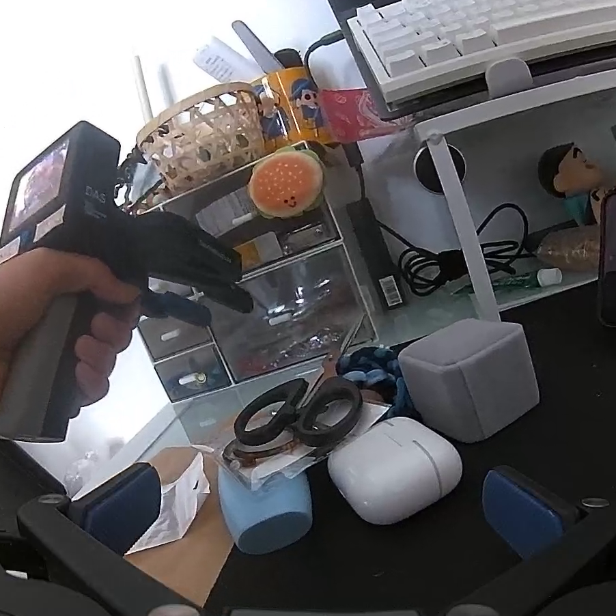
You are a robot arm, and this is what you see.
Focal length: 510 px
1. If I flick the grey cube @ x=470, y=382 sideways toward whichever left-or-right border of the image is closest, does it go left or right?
right
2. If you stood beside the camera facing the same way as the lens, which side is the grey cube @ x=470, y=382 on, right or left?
right
